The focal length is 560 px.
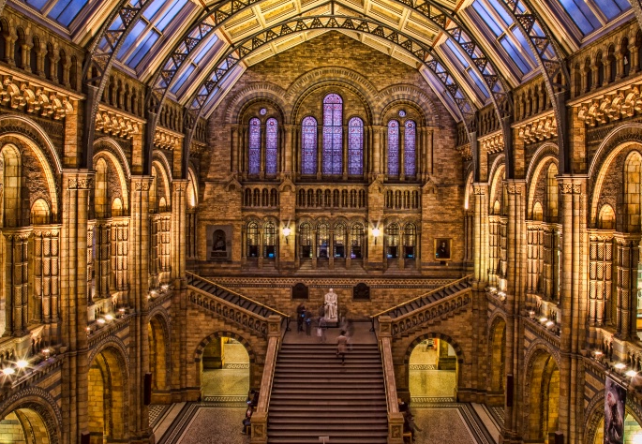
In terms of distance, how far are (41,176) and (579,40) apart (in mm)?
16104

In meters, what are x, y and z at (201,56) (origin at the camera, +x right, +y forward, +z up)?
(-5.65, 26.50, 7.80)

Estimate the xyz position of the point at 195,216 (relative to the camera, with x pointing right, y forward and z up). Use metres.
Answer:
(-7.38, 33.07, 0.31)

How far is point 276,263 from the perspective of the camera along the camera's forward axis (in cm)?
3340

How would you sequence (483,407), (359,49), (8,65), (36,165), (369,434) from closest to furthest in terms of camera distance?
(8,65)
(36,165)
(369,434)
(483,407)
(359,49)

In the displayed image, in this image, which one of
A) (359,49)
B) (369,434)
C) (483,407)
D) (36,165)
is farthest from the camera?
(359,49)

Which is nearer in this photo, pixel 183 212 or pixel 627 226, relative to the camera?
pixel 627 226

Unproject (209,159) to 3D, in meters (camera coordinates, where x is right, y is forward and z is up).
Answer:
(-6.60, 33.30, 3.69)

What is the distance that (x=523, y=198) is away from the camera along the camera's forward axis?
2189 cm

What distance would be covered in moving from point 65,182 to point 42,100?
8.29 ft

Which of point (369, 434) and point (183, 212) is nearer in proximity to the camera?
point (369, 434)

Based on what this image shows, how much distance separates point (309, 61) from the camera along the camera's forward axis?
3289 centimetres

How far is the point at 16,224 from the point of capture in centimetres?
1534

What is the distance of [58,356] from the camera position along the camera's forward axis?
16.3 metres

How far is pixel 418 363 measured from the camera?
3440 centimetres

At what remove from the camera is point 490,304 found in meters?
26.5

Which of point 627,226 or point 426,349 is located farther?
point 426,349

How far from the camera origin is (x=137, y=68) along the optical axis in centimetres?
2159

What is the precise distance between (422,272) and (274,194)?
9.93m

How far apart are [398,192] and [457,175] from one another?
11.8ft

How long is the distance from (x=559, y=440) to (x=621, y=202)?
731 centimetres

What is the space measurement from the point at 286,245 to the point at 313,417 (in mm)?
12424

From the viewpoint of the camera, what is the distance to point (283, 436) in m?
21.9
